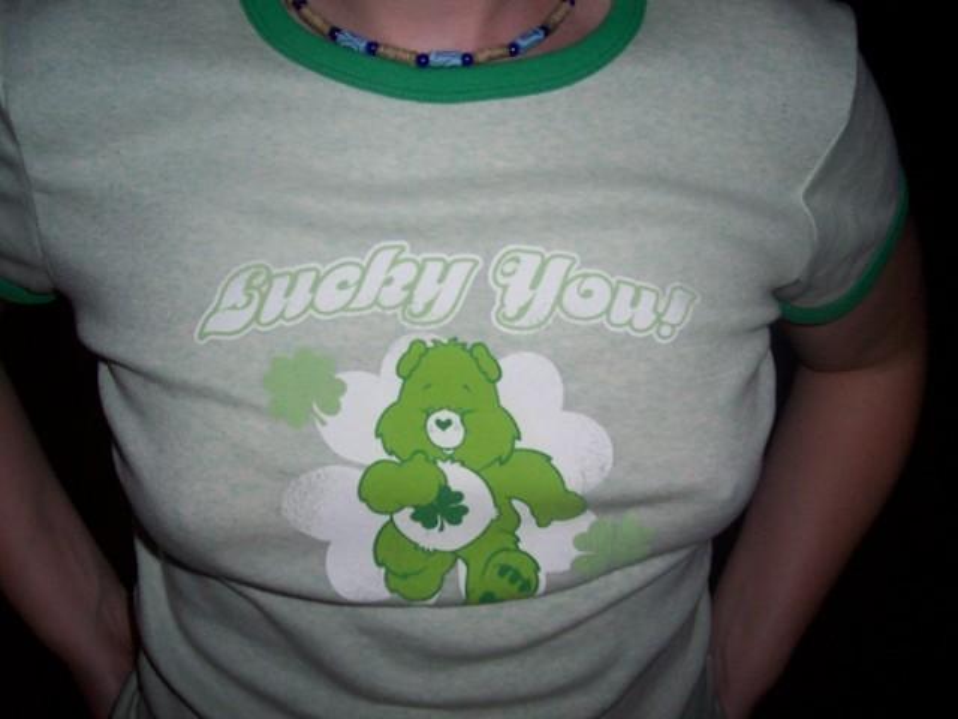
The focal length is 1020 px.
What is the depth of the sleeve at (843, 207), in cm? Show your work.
Edges: (879, 92), (787, 321)
Real span ≈ 14.3 cm
Span in pixels = √((879 − 787)² + (321 − 92)²) = 247 px
Distance from the camera = focal length × real span / span in pixels = 1020 × 14.3 / 247 = 59.1 cm
